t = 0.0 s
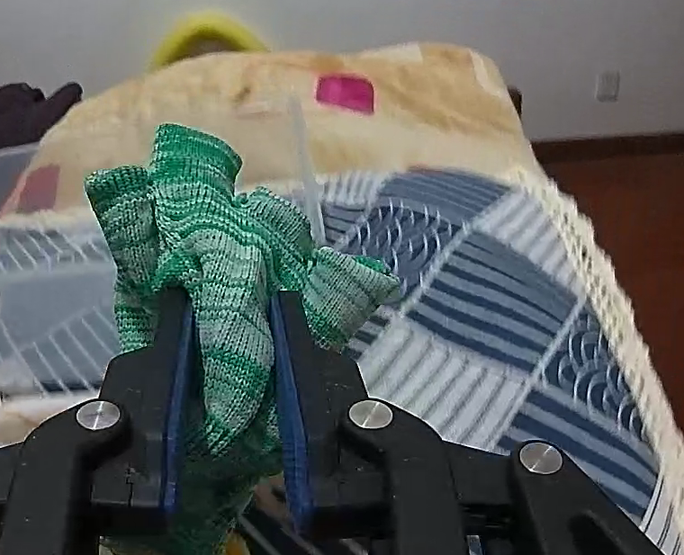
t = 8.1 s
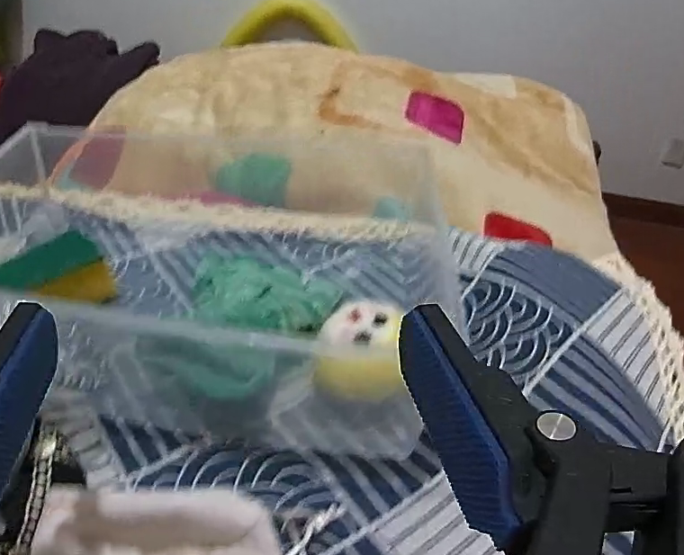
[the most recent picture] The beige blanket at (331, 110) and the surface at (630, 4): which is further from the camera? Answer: The surface at (630, 4)
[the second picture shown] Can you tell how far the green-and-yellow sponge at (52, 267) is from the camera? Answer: 26.7 cm
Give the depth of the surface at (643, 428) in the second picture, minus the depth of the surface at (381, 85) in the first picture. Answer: -55.7 cm
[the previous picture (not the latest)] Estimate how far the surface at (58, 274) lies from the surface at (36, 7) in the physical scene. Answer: 159.3 cm
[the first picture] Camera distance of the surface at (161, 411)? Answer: 7.9 cm
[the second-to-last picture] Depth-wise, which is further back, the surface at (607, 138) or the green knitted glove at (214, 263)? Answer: The surface at (607, 138)
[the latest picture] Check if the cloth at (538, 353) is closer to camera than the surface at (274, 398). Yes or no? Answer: No
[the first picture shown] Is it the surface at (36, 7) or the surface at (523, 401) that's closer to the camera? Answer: The surface at (523, 401)
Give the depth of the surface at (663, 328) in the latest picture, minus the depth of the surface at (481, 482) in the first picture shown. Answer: 22.1 cm
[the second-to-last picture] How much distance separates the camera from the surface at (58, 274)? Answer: 20.9 cm
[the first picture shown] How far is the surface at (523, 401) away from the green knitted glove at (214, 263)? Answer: 15.8 cm
